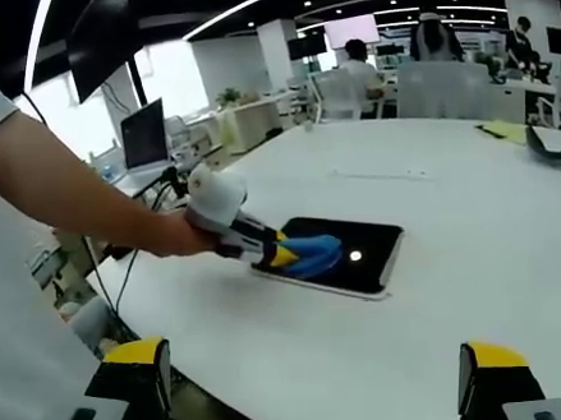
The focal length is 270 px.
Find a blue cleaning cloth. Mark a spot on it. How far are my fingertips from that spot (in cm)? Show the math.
Where the fingertips would meet: at (326, 333), depth ≈ 12.8 cm
Blue cleaning cloth: at (318, 253), depth ≈ 40.8 cm
Ahead = object depth − fingertip depth = 40.8 − 12.8 = 28.0 cm
Right of the fingertips ≈ 1.2 cm
Down from the fingertips ≈ -1.1 cm
Straight-line distance = √(ahead² + right² + down²) = √(28.0² + 1.2² + (-1.1)²) = 28.0 cm
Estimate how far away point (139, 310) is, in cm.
41.0
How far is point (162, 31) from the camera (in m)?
3.72
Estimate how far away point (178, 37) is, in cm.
408.6
